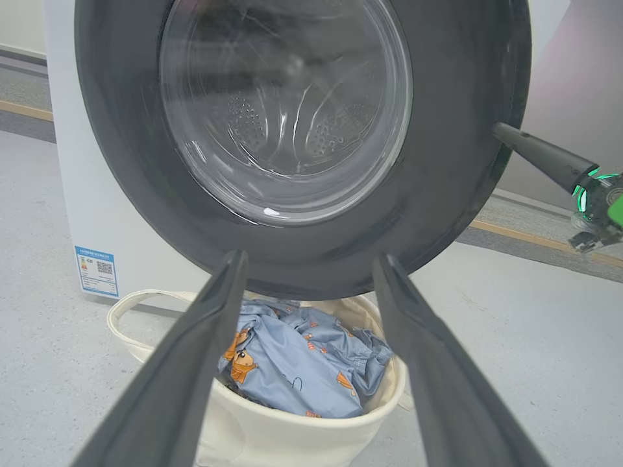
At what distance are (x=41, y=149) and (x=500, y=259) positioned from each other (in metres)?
1.72

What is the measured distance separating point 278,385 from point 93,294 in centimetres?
44.6

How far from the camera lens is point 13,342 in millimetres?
550

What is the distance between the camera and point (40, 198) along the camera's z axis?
2.883ft

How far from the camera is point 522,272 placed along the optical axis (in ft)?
3.83

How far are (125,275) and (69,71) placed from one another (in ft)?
1.13

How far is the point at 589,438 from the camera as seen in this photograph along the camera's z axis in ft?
2.12

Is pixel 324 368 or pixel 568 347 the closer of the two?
pixel 324 368

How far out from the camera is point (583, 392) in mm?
745

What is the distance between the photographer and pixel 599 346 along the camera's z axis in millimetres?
906

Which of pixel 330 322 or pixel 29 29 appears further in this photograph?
pixel 29 29

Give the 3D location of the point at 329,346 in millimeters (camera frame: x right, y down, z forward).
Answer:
(26, 160, 453)

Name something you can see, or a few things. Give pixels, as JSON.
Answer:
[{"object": "ajar washing machine door", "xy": [121, 129]}]

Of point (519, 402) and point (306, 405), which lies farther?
point (519, 402)

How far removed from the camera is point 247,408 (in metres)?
0.34

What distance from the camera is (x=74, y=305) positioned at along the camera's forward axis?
638 millimetres

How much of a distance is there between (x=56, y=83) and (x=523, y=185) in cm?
162.6

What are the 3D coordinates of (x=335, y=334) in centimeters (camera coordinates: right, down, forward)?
(3.4, 14.5, 45.7)
